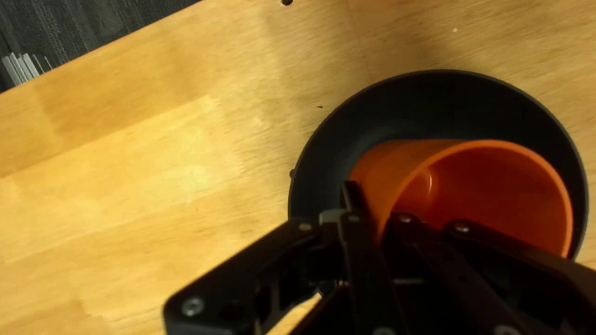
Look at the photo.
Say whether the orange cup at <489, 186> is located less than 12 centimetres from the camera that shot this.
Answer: no
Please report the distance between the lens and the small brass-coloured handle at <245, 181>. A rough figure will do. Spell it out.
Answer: small brass-coloured handle not visible
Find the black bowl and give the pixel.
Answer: <451, 102>
